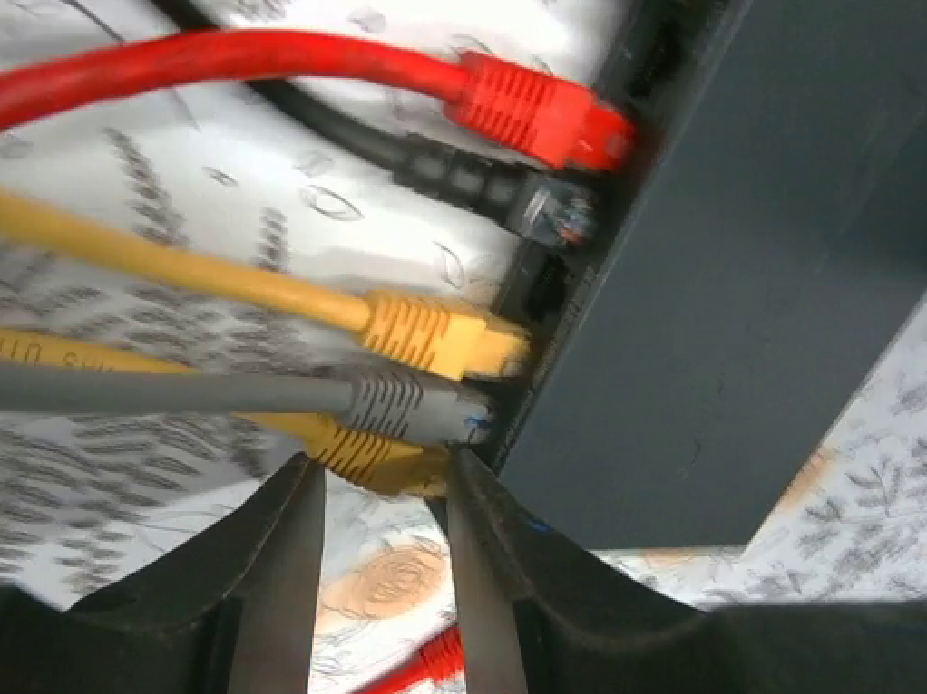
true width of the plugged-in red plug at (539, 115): 1.3cm
